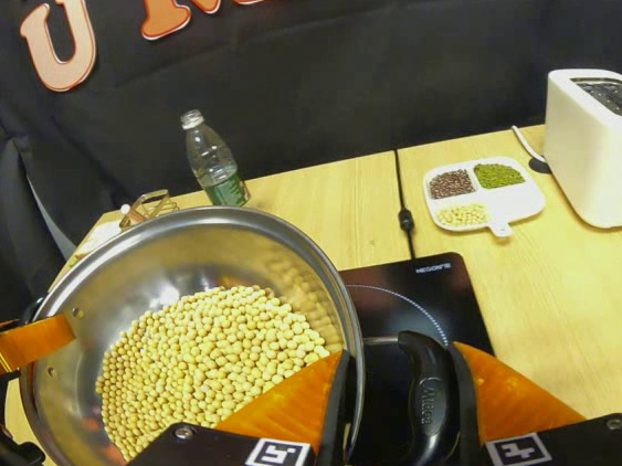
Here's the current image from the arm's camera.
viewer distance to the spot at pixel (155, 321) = 27 cm
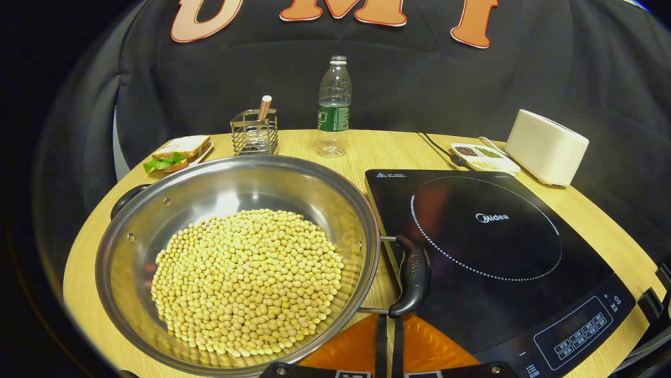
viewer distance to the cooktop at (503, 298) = 14 cm
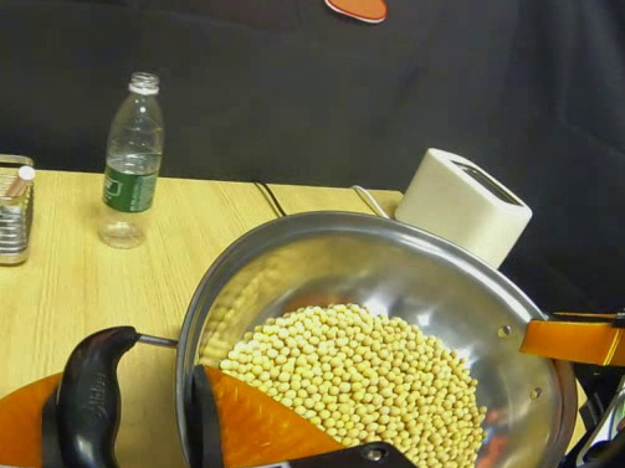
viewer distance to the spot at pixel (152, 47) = 55 cm
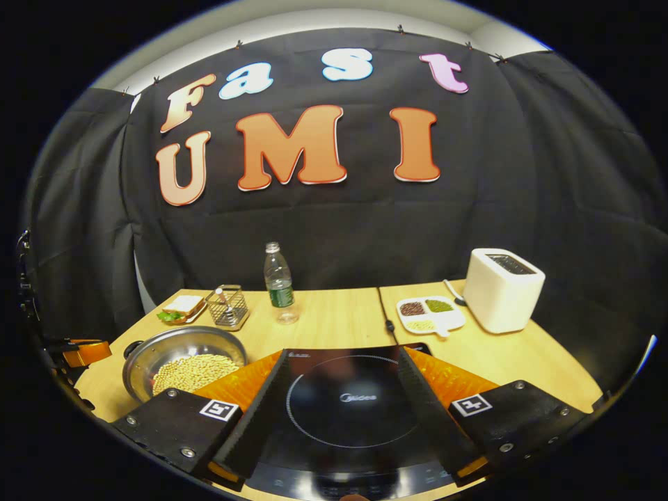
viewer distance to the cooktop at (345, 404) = 23 cm
